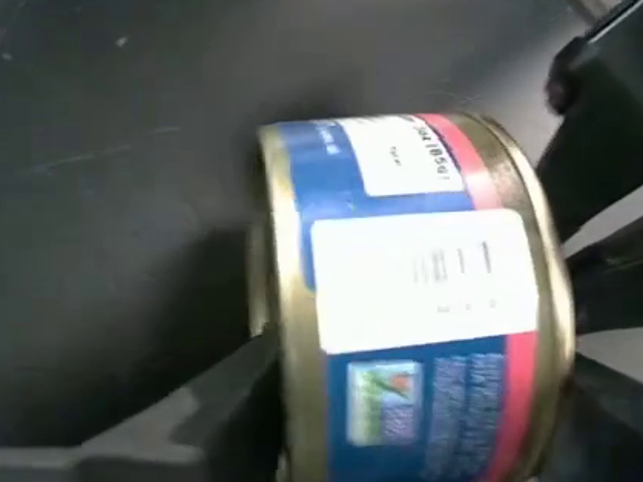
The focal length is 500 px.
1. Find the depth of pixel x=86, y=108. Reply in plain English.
That's 0.141 meters.
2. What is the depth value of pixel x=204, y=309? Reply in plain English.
Around 0.140 meters.
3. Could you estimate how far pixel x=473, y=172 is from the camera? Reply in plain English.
Depth: 0.085 meters.
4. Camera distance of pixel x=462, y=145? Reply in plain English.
It's 0.089 meters away.
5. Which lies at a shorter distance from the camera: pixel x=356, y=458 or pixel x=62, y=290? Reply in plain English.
Pixel x=356, y=458.
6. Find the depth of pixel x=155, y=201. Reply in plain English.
I'd say 0.142 meters.
